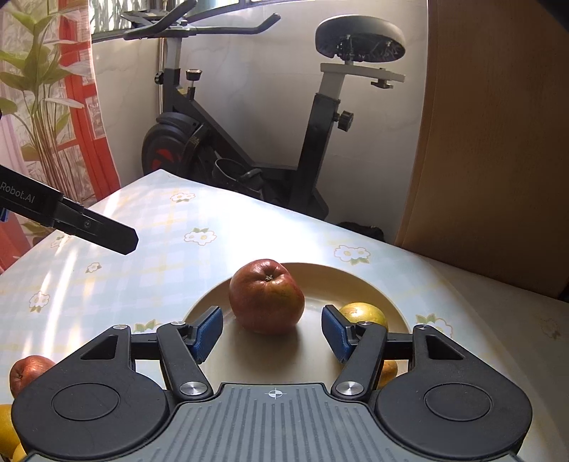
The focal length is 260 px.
The photo places the spot at (x=228, y=47) at a depth of 85 cm.
Measured from the camera, the spot at (x=234, y=127) is 108 cm away.
Between the spot at (x=444, y=338) and the spot at (x=372, y=143), the one that comes first in depth is the spot at (x=444, y=338).
In this image, the depth of the spot at (x=269, y=221) is roughly 38 cm.
The camera is separated from the spot at (x=377, y=365) by 7 cm.
The spot at (x=426, y=251) lies at roughly 33 cm from the camera.
The estimated distance from the spot at (x=377, y=365) to the spot at (x=444, y=338) is 3 cm.
Going straight from the spot at (x=426, y=251) to the spot at (x=269, y=221) covers 23 cm.
